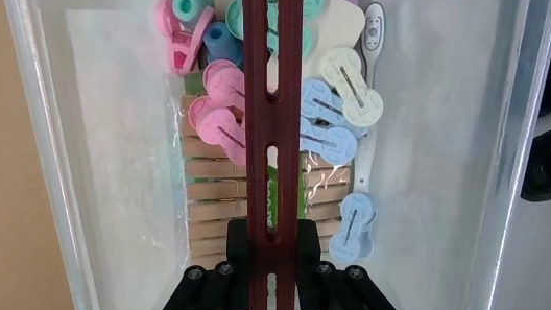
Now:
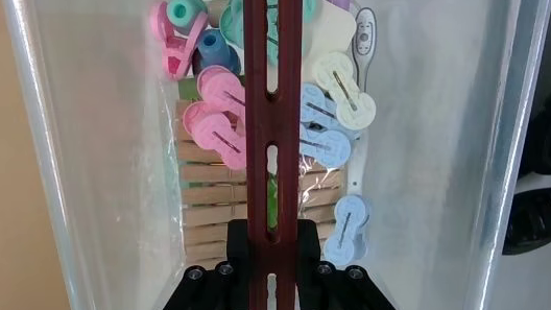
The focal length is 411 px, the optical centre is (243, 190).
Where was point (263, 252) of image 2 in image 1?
moved
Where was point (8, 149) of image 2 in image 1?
out of view
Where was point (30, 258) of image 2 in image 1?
out of view
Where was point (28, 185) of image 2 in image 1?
out of view
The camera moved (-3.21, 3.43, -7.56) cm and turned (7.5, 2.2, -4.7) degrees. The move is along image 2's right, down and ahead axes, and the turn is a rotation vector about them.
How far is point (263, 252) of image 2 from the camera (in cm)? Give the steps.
Match in image 1: it moved, so can't triangulate
Depth ≈ 16.3 cm
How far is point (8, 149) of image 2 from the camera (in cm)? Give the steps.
Match in image 1: out of view, so can't triangulate
Depth ≈ 45.5 cm
